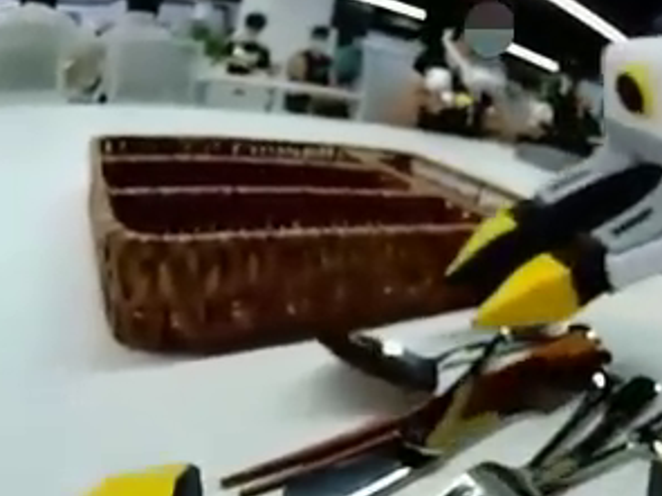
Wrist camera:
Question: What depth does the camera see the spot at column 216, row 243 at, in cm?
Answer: It's about 19.2cm away.

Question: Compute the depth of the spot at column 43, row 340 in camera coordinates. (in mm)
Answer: Estimated at 182mm.

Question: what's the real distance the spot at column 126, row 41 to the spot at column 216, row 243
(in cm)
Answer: It comes to 203.6cm.

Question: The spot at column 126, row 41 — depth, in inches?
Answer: I'd estimate 71.0in.

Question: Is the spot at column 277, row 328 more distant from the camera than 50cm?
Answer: No.

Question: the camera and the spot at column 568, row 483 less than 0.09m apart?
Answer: No.

